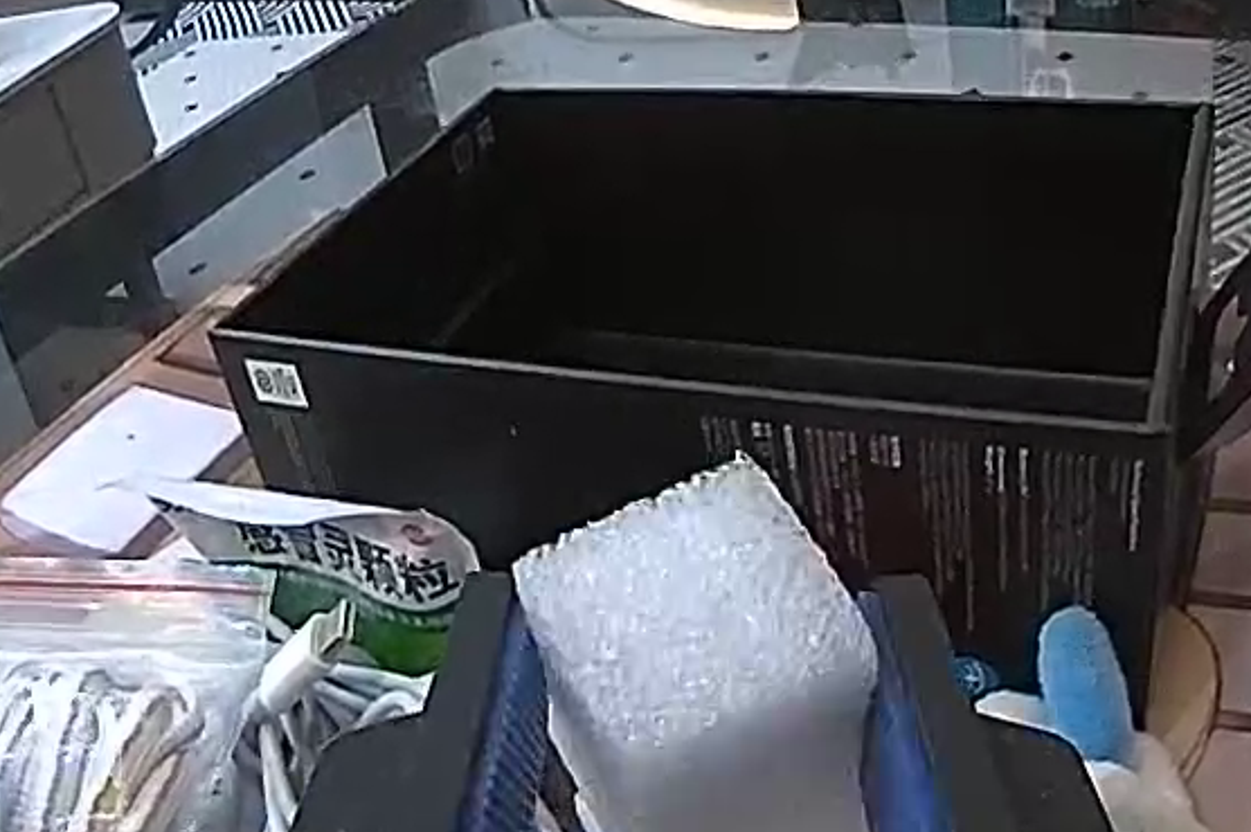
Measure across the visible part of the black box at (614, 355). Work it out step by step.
Physical size: about 19.2 cm
Opposite edges: (222, 325), (1243, 404)
Apparent size = sqrt((1243 - 222)^2 + (404 - 325)^2) = 1024 px
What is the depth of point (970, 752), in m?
0.091
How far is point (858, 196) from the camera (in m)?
0.317
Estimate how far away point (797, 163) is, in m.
0.319
